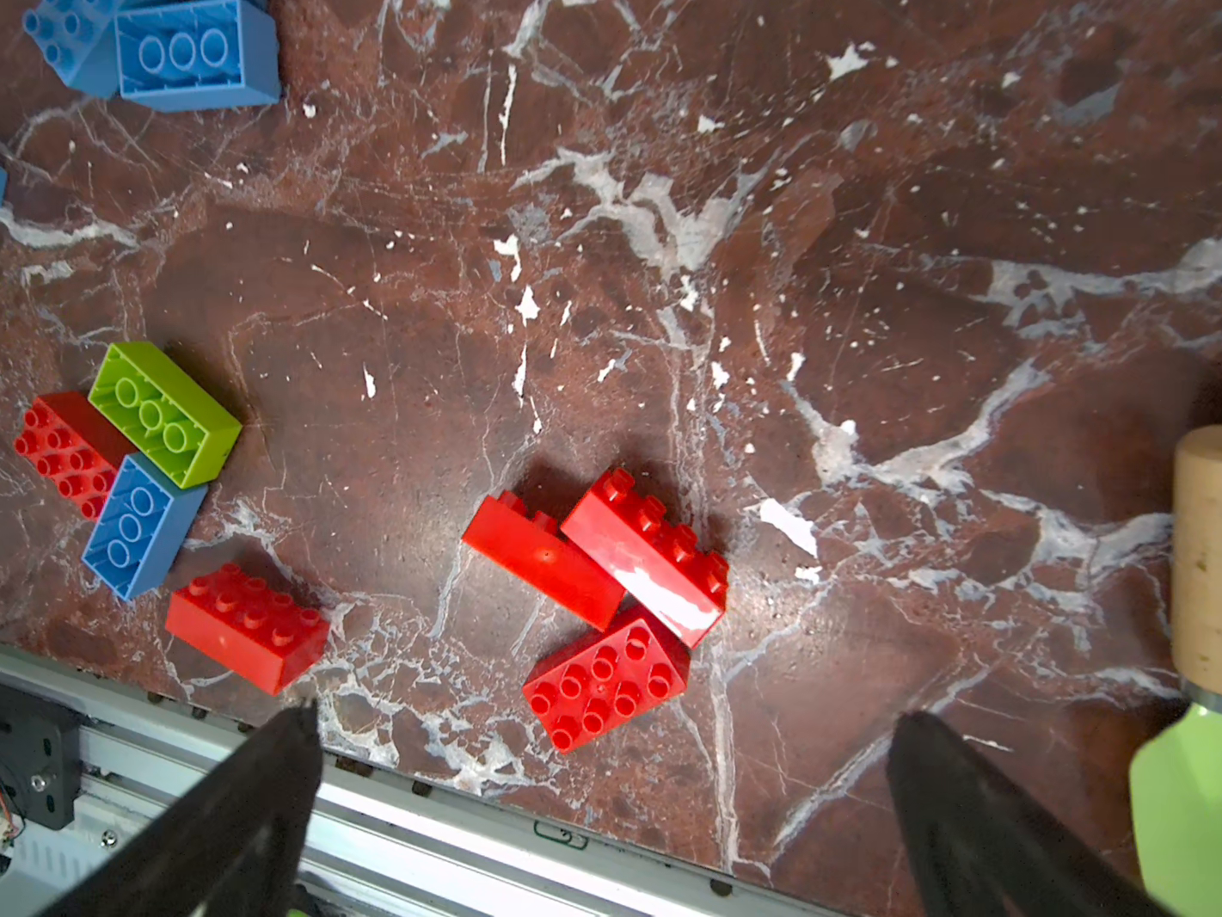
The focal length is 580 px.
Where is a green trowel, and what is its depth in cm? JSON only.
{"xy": [1194, 768], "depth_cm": 19.8}
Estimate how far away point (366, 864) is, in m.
0.30
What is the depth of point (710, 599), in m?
0.21
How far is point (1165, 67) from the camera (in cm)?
18.2
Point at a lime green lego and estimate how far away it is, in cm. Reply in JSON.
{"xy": [173, 420], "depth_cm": 27.4}
